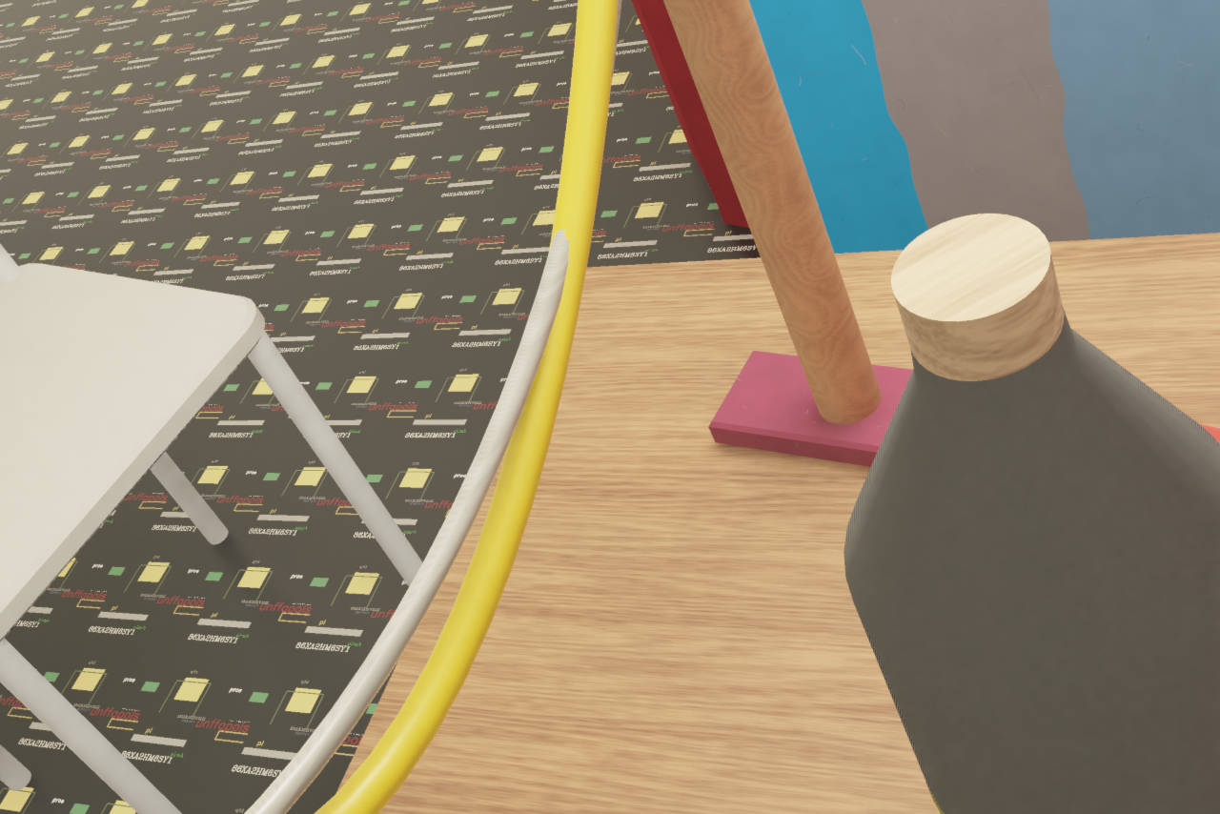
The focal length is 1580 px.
Question: What distance separates the surface at (160, 44) from the camera? I need it in centimeters.
Answer: around 321 centimetres

Question: Tell me by how much the surface at (290, 35) is farther from the camera than the surface at (324, 773). I need it in centimeters.
Answer: around 132 centimetres

Question: Give me the depth of the surface at (791, 289). I need it in centimeters.
Answer: around 65 centimetres

Question: Checking: how far is the surface at (461, 474) from the surface at (189, 374)? I need it in centimeters.
Answer: around 53 centimetres

